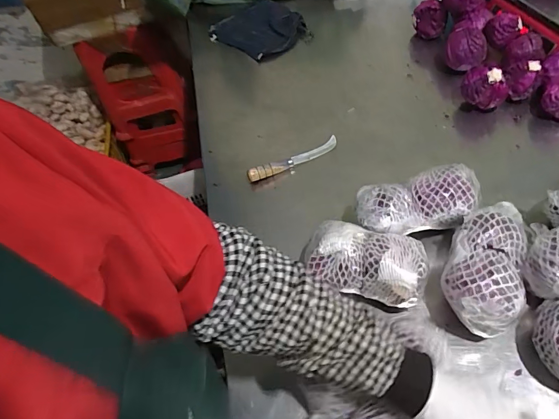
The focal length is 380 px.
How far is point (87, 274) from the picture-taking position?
0.738ft

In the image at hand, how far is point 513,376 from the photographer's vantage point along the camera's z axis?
499mm

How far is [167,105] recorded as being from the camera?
1680 mm

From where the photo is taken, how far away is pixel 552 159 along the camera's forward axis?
70.2 centimetres

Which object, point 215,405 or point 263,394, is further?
point 263,394

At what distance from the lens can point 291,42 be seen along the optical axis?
109.8cm

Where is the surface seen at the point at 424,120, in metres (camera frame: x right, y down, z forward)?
(0.323, -0.198, 0.798)

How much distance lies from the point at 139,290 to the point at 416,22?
41.65 inches

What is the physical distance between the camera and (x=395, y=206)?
0.57 meters

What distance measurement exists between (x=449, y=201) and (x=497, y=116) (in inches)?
15.85

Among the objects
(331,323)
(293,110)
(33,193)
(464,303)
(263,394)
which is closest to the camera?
(33,193)

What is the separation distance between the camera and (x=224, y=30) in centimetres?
117.1

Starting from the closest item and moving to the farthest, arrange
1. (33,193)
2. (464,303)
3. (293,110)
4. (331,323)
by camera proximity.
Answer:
(33,193) → (331,323) → (464,303) → (293,110)

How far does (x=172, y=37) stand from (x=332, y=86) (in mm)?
834

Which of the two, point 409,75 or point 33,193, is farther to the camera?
point 409,75

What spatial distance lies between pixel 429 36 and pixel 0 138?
43.10 inches

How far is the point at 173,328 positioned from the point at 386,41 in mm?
1053

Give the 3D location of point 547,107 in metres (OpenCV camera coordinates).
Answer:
(0.578, -0.219, 0.745)

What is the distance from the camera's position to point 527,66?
758mm

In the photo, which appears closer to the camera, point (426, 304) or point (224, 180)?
point (426, 304)

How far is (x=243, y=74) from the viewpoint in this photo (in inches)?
42.01

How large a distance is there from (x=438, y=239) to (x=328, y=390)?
324 mm

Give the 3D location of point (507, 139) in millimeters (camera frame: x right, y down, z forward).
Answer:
(495, -151, 767)
